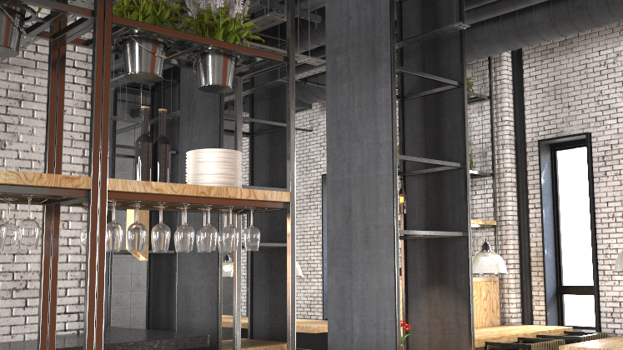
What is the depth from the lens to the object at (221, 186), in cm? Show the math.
Edges: (200, 186), (242, 187)
Physical size across the view ≈ 26.1 cm
Size in the image = √((242 − 200)² + (187 − 186)²) = 42 px
Focal length ≈ 740 px
Distance from the camera = focal length × physical size ÷ size in the image = 740 × 26.1 ÷ 42 = 459.9 cm
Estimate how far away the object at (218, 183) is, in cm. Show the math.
Edges: (187, 182), (242, 184)
Physical size across the view ≈ 33.8 cm
Size in the image = √((242 − 187)² + (184 − 182)²) = 55 px
Distance from the camera = focal length × physical size ÷ size in the image = 740 × 33.8 ÷ 55 = 454.8 cm
